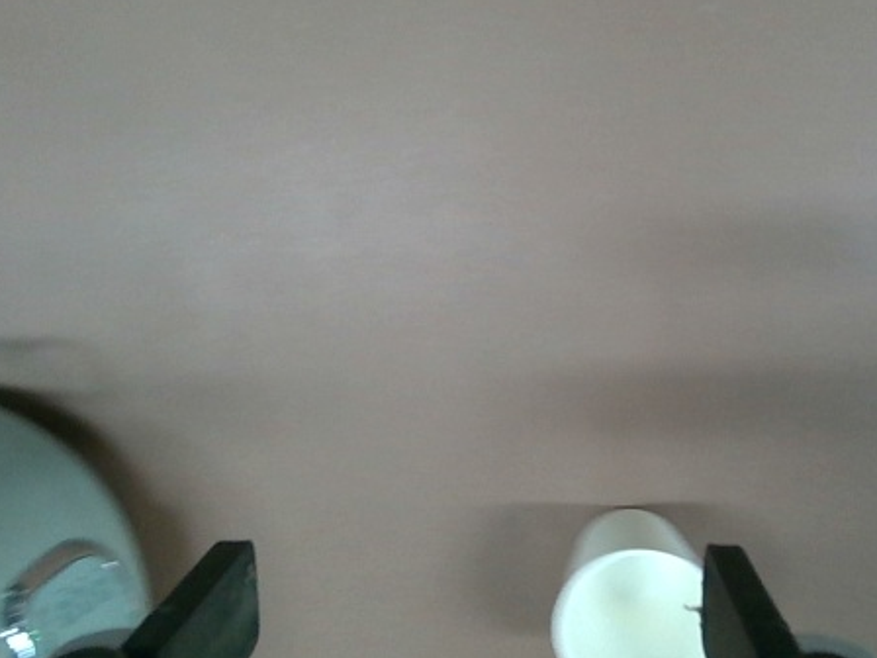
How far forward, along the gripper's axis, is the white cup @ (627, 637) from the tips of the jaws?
Roughly 16.9 cm ahead of the tips.
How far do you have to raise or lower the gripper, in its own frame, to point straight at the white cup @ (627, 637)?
Move 10.6 cm down.
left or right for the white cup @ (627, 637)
The answer is right.
